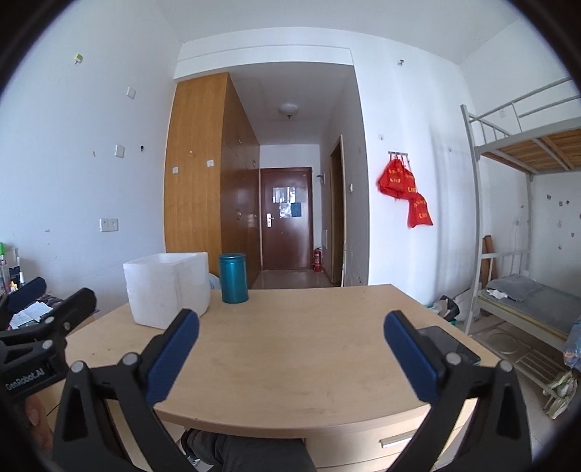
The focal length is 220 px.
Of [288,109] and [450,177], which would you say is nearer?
[450,177]

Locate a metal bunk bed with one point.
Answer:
(524, 322)

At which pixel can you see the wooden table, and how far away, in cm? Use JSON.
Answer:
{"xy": [290, 348], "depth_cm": 40.0}

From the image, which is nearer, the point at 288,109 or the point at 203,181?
the point at 203,181

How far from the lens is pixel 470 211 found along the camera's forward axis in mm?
1763

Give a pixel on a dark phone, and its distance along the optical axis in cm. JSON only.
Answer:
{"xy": [450, 342], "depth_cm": 32.7}

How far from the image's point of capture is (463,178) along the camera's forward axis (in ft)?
5.650

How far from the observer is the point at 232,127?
2.111m

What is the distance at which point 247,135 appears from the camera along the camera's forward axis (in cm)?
289.1

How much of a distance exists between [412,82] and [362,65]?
572 millimetres

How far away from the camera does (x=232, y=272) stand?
646 millimetres

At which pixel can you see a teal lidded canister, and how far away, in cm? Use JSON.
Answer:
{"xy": [232, 277], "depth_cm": 64.7}

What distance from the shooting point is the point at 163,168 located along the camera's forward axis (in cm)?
177.8

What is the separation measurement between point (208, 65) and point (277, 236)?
3312 millimetres

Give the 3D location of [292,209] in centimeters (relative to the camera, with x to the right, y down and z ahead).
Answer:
(3.0, -74.9, 435.0)

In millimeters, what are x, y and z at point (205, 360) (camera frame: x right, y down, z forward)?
(-155, 205, 346)

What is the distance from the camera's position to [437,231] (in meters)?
1.784

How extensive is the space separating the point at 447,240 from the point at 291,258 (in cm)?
307.5

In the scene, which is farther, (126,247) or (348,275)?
(348,275)

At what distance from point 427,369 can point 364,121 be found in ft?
6.780

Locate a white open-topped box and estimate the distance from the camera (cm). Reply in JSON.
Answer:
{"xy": [167, 291], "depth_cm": 43.1}

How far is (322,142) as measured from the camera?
3832mm
